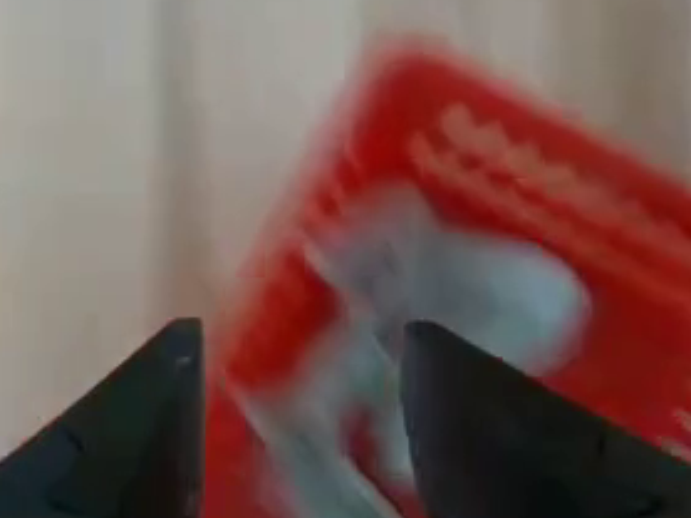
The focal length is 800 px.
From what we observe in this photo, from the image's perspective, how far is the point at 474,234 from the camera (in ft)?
0.603

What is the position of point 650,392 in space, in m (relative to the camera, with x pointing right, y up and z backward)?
(0.069, -0.030, -0.198)

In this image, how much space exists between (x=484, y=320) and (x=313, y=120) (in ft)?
0.198

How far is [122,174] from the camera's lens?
18.4 cm

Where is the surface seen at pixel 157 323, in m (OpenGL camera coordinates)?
(-0.046, -0.016, -0.192)

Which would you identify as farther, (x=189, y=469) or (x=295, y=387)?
(x=295, y=387)

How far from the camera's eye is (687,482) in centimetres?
6.9

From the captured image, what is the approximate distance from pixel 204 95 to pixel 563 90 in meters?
0.085

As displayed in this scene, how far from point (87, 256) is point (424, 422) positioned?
113 mm

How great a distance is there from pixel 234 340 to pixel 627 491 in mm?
132

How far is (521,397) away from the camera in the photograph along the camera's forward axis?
0.276 ft

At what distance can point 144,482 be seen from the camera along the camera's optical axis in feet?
0.217

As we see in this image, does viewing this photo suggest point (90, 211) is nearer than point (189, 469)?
No

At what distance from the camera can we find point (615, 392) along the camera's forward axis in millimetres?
198

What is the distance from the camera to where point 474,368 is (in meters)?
0.092

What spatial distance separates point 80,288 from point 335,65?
80 millimetres

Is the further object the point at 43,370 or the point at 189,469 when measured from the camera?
the point at 43,370

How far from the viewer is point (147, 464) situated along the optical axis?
0.067m

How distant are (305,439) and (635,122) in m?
0.109

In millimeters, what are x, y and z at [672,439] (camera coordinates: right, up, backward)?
(73, -41, -197)

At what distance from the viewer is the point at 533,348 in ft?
0.625
